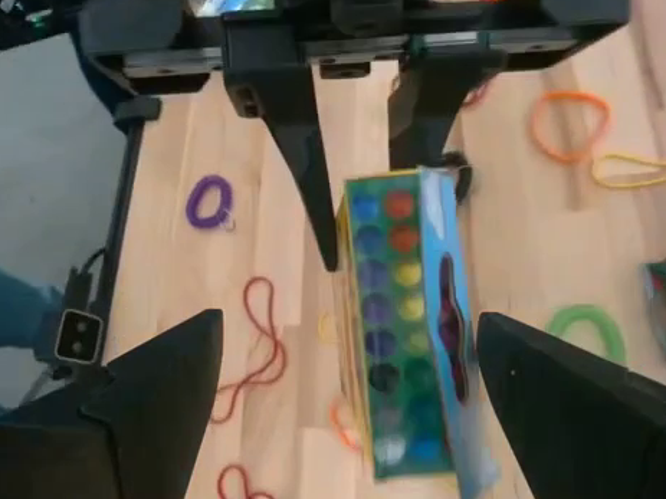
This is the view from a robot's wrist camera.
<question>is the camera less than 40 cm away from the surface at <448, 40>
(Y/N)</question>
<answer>Y</answer>
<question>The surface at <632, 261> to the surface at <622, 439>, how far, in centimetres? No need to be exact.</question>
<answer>31</answer>
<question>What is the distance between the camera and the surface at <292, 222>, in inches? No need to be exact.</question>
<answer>16</answer>
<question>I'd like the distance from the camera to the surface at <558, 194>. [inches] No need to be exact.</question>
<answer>14</answer>
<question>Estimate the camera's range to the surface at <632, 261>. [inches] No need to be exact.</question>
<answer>13</answer>
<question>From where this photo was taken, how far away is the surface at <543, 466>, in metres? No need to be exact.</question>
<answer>0.08</answer>
